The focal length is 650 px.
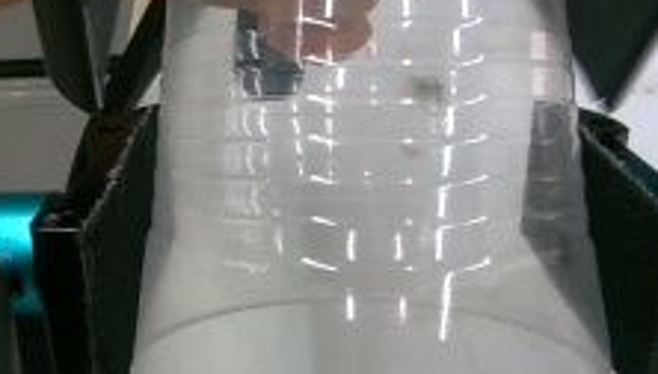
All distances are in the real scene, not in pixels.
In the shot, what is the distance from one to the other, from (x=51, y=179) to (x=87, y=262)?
1655 mm

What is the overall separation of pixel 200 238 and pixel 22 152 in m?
1.752

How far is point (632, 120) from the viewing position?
364mm

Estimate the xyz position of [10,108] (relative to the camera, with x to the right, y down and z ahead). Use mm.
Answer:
(-921, -225, 1775)

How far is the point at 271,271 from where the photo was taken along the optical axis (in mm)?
86

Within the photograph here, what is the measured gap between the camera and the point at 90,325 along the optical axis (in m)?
0.074

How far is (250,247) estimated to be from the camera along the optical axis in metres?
0.085

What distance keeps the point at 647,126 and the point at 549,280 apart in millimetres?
313

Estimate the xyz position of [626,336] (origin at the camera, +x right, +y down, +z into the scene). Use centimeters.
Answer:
(3.6, 1.8, 8.3)

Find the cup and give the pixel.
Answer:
(366,212)

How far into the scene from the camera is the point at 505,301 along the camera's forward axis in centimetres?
8.5

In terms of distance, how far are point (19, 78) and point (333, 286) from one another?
80.33 inches

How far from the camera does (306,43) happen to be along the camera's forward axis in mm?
82

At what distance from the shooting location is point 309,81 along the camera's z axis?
83 mm

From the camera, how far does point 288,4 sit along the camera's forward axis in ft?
0.264
